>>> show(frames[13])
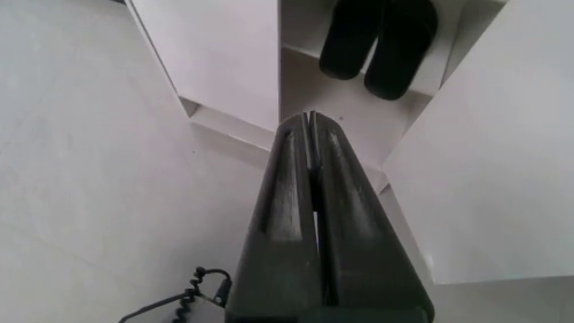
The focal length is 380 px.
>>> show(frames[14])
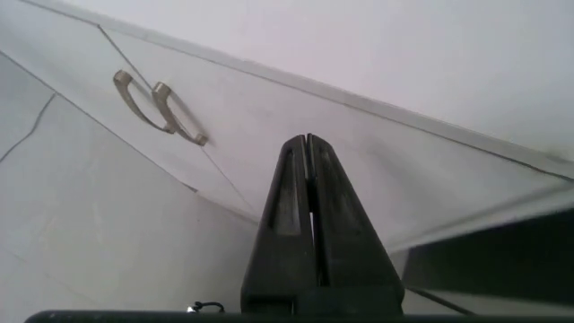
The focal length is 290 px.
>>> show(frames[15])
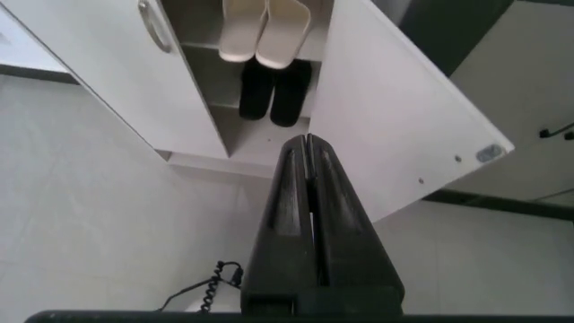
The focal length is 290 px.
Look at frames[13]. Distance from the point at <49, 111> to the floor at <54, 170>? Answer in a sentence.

In the real scene, the floor at <54, 170> and the point at <49, 111> are separated by 0.162 metres, point to point.

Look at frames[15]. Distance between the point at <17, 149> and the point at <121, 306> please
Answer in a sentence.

The real-world distance between the point at <17, 149> and the point at <121, 306> is approximately 0.660 metres.

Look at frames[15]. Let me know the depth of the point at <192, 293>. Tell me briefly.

The scene depth at the point at <192, 293> is 0.848 metres.

